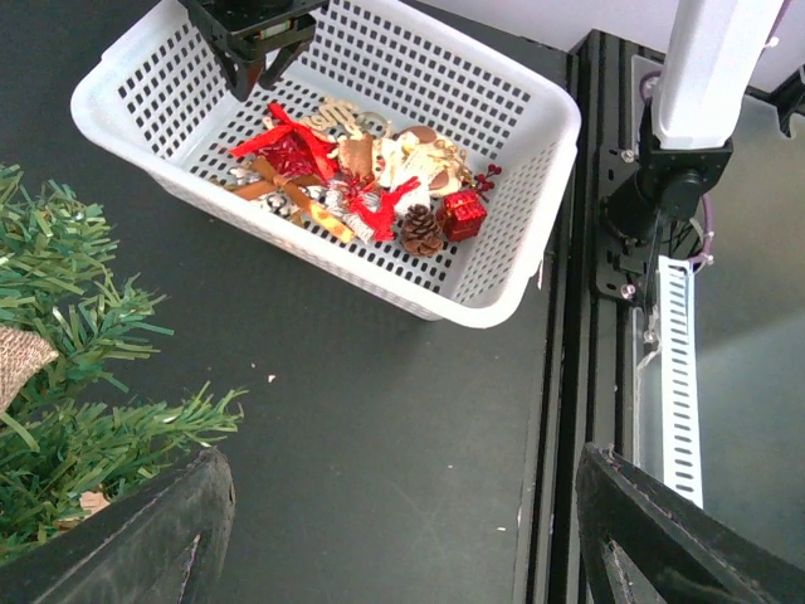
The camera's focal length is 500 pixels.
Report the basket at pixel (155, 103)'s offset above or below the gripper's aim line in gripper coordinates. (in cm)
Up by 4.7 cm
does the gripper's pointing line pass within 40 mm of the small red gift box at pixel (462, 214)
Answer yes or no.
No
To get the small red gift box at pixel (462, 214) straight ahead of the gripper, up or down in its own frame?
Down
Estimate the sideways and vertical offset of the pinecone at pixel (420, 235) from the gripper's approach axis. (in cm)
Right by 0.8 cm, down by 6.8 cm
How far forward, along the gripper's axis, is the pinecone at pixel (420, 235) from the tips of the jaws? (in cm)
About 36.3 cm
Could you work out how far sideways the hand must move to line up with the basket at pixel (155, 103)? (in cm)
Left by 20.9 cm
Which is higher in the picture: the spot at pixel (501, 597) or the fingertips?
The fingertips
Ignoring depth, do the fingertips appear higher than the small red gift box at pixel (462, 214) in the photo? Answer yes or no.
No
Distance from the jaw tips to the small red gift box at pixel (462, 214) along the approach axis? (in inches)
About 14.5 in
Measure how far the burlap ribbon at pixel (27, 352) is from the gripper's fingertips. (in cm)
About 11.1 cm
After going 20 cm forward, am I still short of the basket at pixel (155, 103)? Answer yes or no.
Yes
